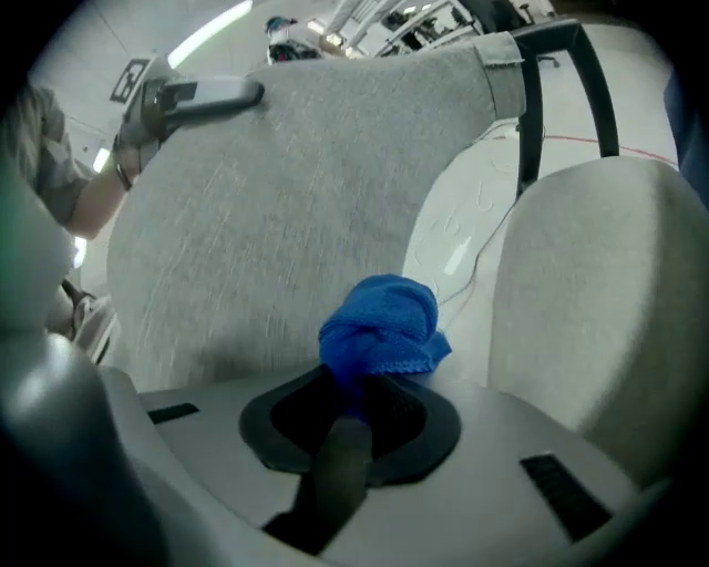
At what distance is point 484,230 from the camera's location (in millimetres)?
587

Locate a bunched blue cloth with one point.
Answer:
(382, 321)

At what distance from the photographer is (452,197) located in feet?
2.52

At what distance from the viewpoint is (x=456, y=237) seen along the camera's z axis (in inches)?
26.84

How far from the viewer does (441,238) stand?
0.74 meters

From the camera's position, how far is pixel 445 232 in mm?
735

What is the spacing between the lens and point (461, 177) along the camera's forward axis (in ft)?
2.50

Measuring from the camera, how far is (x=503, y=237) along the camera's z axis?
1.699ft
